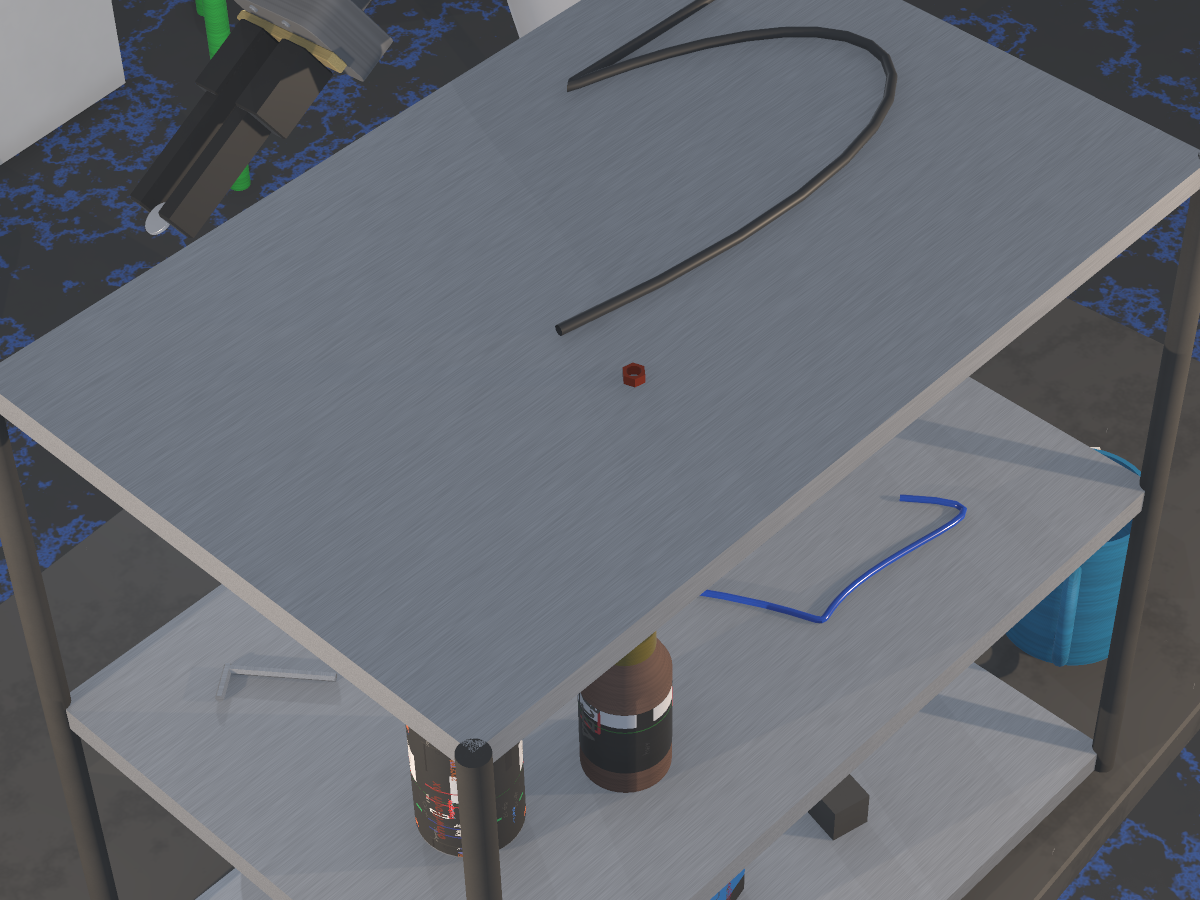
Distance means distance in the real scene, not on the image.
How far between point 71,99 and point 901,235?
2.371 metres

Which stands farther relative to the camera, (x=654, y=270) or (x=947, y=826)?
(x=947, y=826)

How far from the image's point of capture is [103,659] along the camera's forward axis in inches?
66.11

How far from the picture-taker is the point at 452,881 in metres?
1.263

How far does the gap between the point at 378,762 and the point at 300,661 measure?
0.079 metres

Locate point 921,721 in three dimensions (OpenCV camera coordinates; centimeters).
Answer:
(19.3, 16.3, 161.5)

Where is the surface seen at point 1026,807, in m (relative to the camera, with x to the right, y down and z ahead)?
(0.249, 0.208, 1.567)

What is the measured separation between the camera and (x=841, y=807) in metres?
1.539

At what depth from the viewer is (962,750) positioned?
5.244 feet

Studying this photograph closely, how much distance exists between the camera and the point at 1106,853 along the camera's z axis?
2614mm

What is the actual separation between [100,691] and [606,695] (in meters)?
0.272

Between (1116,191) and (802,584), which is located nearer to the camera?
(1116,191)

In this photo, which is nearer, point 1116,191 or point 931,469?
point 1116,191

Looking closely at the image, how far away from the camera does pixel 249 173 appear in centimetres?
338.2

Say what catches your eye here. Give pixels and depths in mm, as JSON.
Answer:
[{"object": "bottle", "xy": [629, 720], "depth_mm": 1260}, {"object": "cube", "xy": [842, 808], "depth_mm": 1538}]

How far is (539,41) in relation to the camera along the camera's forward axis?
1359mm

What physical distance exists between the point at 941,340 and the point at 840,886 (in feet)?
1.466

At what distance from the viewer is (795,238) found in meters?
1.247
